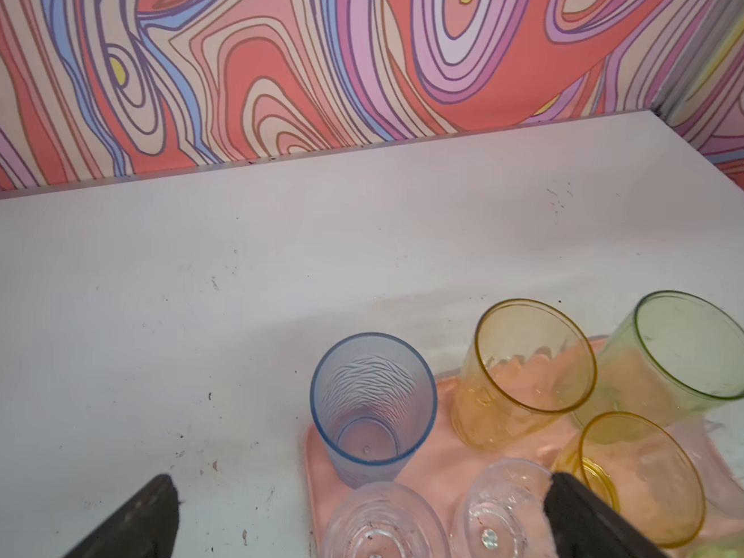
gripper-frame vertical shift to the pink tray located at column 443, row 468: 21.4 cm down
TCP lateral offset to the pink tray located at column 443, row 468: 7.6 cm right
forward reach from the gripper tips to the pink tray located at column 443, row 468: 17.8 cm
